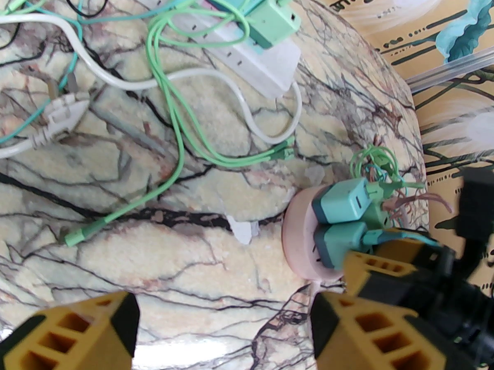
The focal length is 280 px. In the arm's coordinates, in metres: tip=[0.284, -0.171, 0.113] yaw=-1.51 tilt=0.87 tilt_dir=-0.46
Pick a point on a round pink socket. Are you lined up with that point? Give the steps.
Round pink socket: pixel (293, 232)
Spot straight below the gripper: (135, 269)
Error right in the image ≈ 0.140 m
Error up in the image ≈ 0.028 m
Image right, in the arm's axes = (cos(yaw), sin(yaw)) = (cos(-1.51), sin(-1.51)) = (0.061, -0.998)
Image up, in the arm's axes = (-sin(yaw), cos(yaw)) = (0.998, 0.061)
Move = error right × image right + error up × image up = 0.140 × (0.061, -0.998) + 0.028 × (0.998, 0.061) = (0.036, -0.138) m
New position = tip + move = (0.284, -0.171) + (0.036, -0.138) = (0.320, -0.309) m
Distance to move = √(0.036² + (-0.138)²) = 0.143 m
Lined up (within 0.02 m)? 0.143 ≥ 0.02, so no
